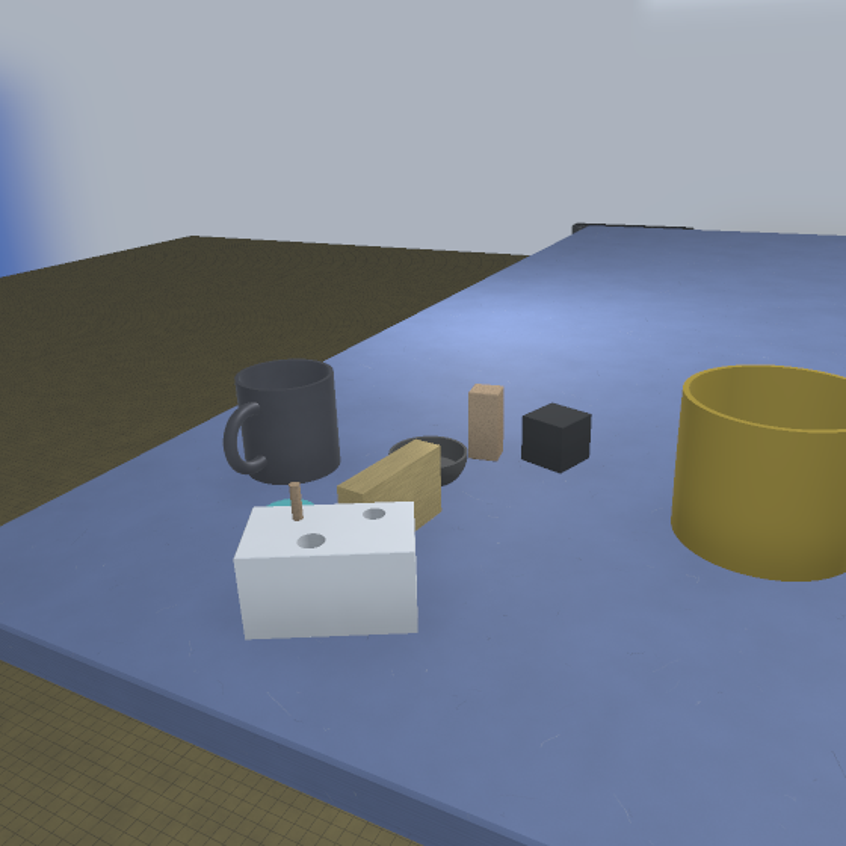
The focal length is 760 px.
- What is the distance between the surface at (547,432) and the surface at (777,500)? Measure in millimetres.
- about 193 mm
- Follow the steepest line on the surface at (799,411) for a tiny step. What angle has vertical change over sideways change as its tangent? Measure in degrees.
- about 89 degrees
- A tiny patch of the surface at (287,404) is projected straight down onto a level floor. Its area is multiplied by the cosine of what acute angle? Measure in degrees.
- about 90 degrees
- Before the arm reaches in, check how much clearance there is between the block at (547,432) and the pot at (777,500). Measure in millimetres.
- about 91 mm
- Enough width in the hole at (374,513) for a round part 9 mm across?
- yes
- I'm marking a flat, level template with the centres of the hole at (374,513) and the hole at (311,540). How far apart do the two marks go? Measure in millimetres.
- about 43 mm
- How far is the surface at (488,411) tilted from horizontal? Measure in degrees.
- about 90 degrees
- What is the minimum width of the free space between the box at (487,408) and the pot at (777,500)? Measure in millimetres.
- about 145 mm
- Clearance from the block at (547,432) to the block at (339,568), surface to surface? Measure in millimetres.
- about 175 mm
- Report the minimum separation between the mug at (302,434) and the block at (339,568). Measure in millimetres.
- about 109 mm
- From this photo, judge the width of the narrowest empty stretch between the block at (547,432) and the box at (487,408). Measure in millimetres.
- about 18 mm
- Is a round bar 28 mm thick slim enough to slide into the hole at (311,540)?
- no
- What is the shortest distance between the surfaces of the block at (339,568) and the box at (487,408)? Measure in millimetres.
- about 172 mm
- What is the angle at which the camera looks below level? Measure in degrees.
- about 23 degrees
